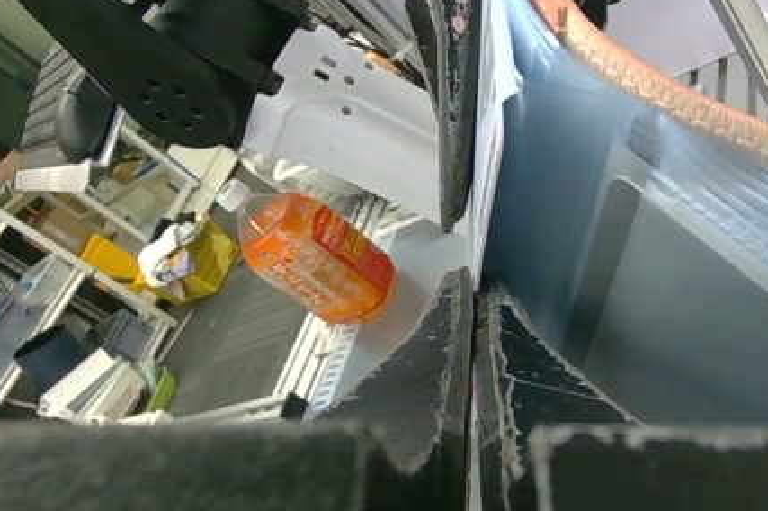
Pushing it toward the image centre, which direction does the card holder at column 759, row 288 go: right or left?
Left.
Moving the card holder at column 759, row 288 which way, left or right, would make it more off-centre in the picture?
Right.
